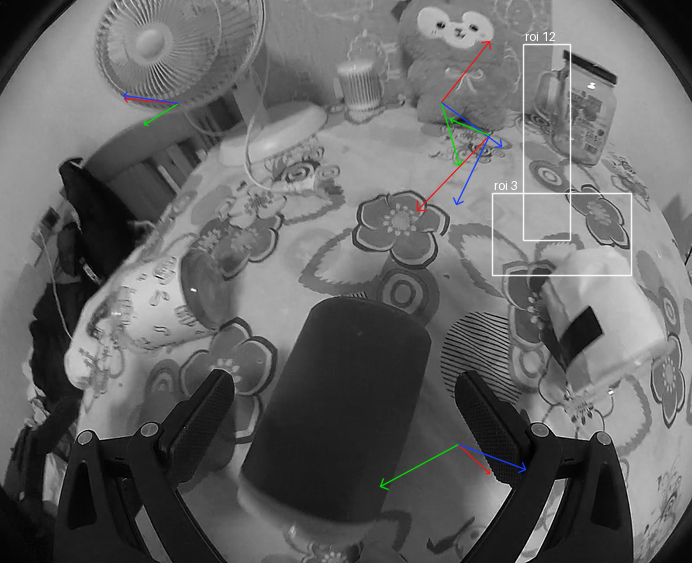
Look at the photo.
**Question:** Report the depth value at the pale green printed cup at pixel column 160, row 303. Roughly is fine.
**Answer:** about 5 inches

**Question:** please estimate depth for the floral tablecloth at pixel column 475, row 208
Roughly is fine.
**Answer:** about 8 inches

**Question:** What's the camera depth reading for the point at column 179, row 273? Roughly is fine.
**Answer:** about 6 inches

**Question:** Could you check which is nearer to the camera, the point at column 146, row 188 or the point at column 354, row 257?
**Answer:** the point at column 354, row 257

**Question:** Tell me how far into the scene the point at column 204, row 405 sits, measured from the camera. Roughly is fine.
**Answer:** about 3 inches

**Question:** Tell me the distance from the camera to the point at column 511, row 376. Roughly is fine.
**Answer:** about 5 inches

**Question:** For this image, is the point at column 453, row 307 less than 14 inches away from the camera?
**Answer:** yes

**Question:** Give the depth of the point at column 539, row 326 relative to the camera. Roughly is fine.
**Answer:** about 5 inches

